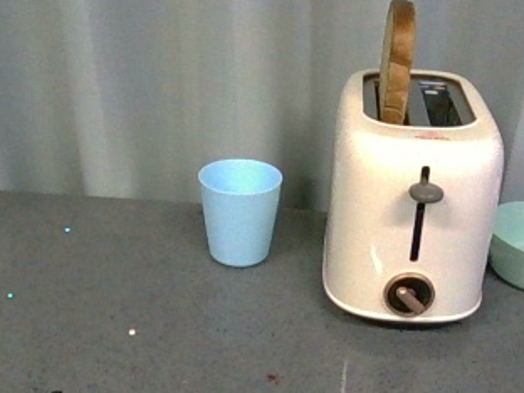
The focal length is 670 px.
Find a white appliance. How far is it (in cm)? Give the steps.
Position in the image: (413, 187)
Endpoints: (332, 188), (495, 205)
Apparent size = √((495 - 332)² + (205 - 188)²) = 164 px
Real size ≈ 12.5 cm
Distance = focal length × real size / apparent size = 670 × 12.5 / 164 = 51.1 cm
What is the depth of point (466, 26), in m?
0.68
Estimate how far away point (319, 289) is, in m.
0.62
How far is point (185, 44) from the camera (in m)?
0.70
